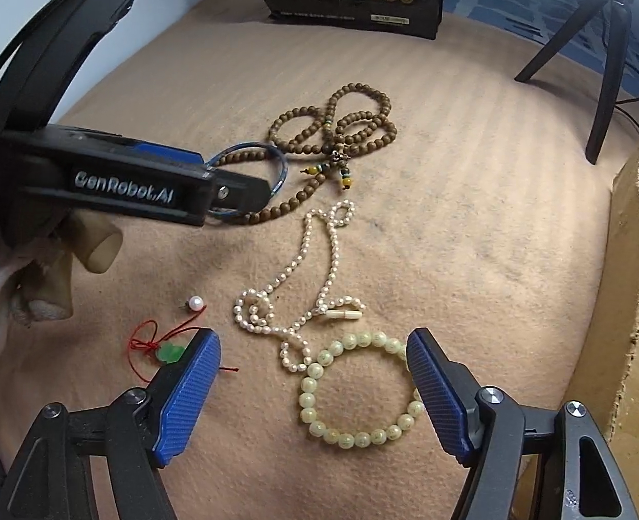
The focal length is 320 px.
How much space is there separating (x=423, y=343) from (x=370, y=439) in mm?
60

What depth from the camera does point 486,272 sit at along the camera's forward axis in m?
0.16

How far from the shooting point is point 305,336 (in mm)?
158

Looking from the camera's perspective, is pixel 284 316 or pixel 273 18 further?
pixel 273 18

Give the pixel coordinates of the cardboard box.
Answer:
(626, 267)

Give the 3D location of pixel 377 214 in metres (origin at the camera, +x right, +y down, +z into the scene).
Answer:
(0.035, -0.027, 0.185)

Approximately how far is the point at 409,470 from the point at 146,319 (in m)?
0.17

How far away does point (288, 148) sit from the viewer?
0.696ft

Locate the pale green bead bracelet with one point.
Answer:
(356,391)

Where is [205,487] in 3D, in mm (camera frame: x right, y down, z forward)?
(-58, 119, 125)

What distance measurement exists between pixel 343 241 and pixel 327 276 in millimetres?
24

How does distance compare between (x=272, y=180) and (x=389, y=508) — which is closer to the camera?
(x=389, y=508)

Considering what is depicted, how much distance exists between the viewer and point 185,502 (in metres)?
0.12

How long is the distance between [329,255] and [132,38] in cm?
54.3

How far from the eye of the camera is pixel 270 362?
0.15m

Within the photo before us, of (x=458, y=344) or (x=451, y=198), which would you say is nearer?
(x=458, y=344)

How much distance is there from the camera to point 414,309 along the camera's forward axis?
156 mm

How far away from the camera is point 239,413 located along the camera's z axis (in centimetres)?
14.3

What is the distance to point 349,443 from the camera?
0.13m
